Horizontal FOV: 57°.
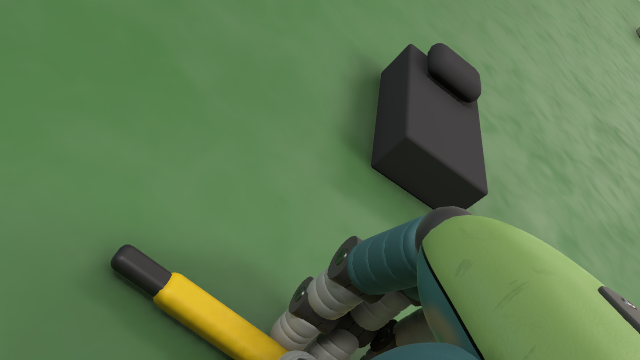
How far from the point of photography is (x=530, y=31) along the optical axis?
0.706 metres

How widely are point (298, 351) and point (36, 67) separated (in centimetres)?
14.1

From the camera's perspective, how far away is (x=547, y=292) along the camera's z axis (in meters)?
0.101

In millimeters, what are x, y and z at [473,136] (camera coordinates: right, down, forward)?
(91, -26, 349)

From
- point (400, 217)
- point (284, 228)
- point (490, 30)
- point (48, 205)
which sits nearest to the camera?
point (48, 205)

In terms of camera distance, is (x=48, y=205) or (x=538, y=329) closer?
(x=538, y=329)

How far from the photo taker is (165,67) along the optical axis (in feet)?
0.861

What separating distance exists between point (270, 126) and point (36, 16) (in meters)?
0.110

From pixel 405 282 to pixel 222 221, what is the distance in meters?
0.097

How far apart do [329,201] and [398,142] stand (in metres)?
0.053

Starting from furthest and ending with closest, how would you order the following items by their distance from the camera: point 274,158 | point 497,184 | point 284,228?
1. point 497,184
2. point 274,158
3. point 284,228

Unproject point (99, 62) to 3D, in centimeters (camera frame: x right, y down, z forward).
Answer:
(-9.0, -4.8, 23.9)

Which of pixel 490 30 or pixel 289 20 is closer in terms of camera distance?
pixel 289 20

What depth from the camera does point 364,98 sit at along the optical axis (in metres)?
0.359

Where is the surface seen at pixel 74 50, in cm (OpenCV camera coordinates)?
(-9.8, -5.2, 23.5)

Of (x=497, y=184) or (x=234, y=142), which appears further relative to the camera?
(x=497, y=184)

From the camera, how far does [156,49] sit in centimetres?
26.6

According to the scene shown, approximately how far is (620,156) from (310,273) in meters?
0.512

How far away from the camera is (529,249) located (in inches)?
4.56

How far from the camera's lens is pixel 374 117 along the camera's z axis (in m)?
0.353

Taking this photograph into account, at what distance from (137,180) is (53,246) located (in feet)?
0.141

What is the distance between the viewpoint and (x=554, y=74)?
660 mm

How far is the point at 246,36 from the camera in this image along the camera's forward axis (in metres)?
0.318
